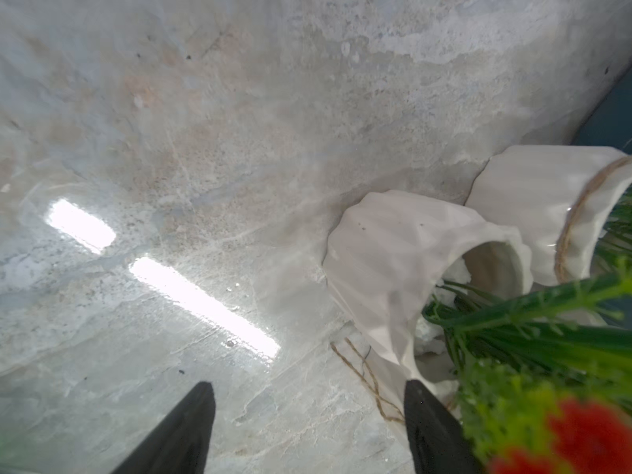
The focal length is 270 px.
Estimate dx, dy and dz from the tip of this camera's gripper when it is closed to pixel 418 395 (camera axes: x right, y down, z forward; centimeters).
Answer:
(3.5, -0.5, -1.0)

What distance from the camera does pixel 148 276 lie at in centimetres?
14.1

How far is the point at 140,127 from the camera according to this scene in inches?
4.75

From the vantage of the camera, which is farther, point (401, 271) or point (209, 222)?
point (209, 222)

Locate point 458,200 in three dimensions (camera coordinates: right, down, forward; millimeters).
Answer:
(112, -27, 214)

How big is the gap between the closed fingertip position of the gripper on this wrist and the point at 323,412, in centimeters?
16.1

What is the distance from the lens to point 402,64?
0.162m

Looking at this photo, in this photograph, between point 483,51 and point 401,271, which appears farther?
point 483,51

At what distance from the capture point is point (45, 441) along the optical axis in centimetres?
14.4

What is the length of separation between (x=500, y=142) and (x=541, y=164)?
0.039m

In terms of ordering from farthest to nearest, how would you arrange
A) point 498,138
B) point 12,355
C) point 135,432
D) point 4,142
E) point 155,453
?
point 498,138 → point 135,432 → point 12,355 → point 4,142 → point 155,453

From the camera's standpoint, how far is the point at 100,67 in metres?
0.109

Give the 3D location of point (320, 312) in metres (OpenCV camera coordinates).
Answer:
(0.003, 0.052, 0.194)

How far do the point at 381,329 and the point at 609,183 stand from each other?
151 mm

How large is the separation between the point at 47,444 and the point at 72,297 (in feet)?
0.295

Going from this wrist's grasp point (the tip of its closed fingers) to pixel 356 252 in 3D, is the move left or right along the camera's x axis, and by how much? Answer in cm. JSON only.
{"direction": "right", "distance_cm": 2.4}

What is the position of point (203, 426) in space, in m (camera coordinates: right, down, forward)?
(-0.036, 0.056, 0.082)

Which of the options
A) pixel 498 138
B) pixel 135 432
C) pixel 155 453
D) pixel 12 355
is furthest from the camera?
pixel 498 138

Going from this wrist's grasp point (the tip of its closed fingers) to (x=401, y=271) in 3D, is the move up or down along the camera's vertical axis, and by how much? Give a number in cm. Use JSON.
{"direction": "up", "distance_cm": 3.7}

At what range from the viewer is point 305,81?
0.468 ft

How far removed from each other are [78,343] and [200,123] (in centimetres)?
12.6

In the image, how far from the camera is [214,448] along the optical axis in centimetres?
19.3

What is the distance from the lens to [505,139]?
0.702 feet

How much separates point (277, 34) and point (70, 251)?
0.459 ft

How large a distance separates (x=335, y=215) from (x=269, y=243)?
0.047 metres

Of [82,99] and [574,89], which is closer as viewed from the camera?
[82,99]

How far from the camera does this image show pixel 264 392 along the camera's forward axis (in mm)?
195
